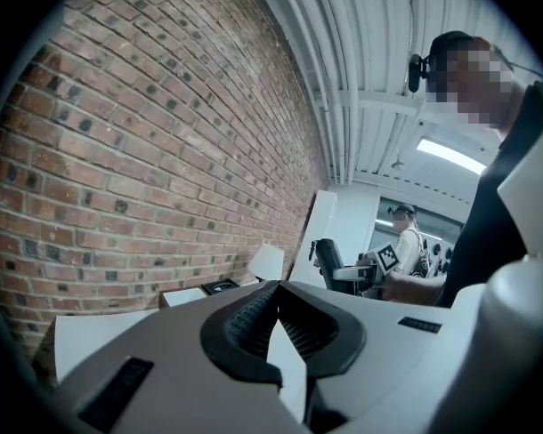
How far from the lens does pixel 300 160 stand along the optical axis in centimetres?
127.1

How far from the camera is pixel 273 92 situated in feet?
2.203

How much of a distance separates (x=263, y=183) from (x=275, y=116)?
1.523 feet

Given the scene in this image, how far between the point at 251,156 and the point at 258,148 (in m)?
0.073

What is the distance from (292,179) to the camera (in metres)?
1.214

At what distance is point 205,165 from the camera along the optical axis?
0.495 m

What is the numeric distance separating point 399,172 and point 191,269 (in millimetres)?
3754

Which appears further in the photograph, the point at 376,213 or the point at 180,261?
the point at 376,213

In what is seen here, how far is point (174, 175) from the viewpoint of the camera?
0.407 meters

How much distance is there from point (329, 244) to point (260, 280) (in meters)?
0.639

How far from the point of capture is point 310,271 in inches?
67.87

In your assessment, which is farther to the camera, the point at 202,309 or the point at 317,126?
the point at 317,126

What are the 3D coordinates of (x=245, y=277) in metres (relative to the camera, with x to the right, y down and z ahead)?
(-0.201, 0.465, 0.966)

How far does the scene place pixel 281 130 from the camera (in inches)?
33.98

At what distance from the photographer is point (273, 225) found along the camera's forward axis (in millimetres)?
1138

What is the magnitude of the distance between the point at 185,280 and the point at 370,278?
71.0 cm

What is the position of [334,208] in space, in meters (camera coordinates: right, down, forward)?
(0.964, -0.127, 1.935)

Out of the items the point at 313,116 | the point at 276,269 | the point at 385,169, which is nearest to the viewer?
the point at 276,269

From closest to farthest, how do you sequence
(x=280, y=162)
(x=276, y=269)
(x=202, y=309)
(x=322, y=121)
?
1. (x=202, y=309)
2. (x=276, y=269)
3. (x=280, y=162)
4. (x=322, y=121)

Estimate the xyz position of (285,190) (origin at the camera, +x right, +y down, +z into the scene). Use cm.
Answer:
(12.0, -23.0, 115.0)

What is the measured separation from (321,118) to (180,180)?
1.824 metres

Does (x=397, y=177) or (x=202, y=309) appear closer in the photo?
(x=202, y=309)

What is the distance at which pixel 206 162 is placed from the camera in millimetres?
498
